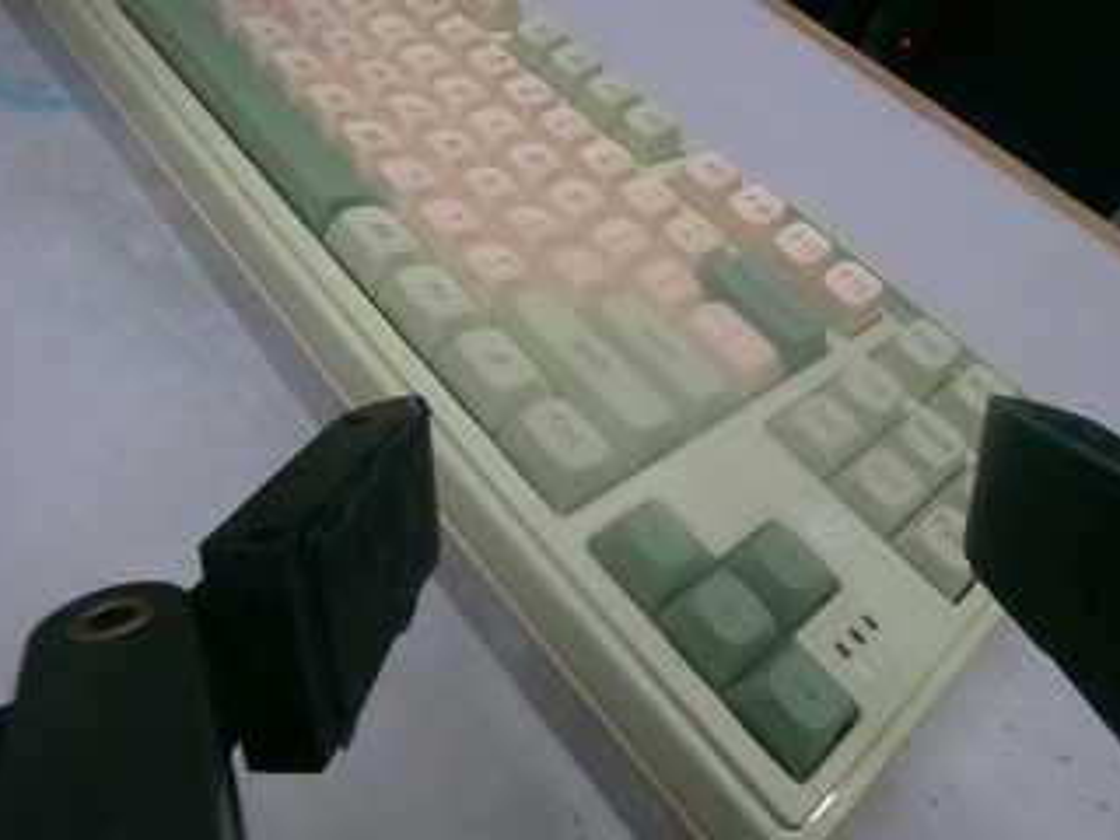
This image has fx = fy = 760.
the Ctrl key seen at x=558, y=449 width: 2.2cm.
